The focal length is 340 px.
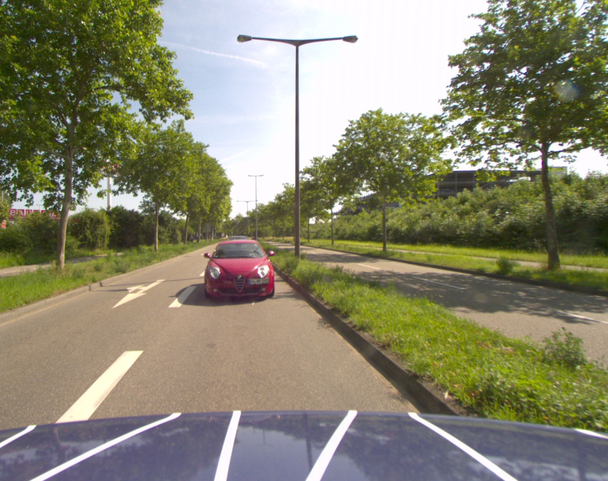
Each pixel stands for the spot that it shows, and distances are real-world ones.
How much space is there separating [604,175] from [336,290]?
3145 cm

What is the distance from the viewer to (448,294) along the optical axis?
1091cm

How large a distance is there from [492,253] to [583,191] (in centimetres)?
826

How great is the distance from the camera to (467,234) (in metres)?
36.7

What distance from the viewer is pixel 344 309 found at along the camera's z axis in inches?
237

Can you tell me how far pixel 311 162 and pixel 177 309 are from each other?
129 ft

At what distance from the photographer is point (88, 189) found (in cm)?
1349

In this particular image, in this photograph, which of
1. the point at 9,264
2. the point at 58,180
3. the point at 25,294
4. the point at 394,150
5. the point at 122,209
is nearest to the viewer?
the point at 25,294

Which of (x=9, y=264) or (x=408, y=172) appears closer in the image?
(x=9, y=264)

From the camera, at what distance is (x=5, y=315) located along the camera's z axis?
5.76 metres

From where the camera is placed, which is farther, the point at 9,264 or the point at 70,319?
the point at 9,264

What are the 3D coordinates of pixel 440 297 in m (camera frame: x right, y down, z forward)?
(3.56, 1.55, 10.28)

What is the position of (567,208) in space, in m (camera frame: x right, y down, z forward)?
(17.65, -2.21, 27.90)

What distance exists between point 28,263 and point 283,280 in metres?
16.4

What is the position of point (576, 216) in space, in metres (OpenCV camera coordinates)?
(17.63, -1.57, 27.05)

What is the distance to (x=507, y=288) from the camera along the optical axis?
1251 centimetres

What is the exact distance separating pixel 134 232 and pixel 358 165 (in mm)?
26613

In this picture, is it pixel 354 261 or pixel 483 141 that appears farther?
pixel 354 261

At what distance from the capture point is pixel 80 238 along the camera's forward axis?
2696 cm

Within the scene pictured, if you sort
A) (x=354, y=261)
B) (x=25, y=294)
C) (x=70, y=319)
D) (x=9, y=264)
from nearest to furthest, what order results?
1. (x=70, y=319)
2. (x=25, y=294)
3. (x=9, y=264)
4. (x=354, y=261)

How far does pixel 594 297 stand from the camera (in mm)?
10935

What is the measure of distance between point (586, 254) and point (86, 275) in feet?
95.0

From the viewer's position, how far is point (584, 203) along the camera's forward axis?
1057 inches
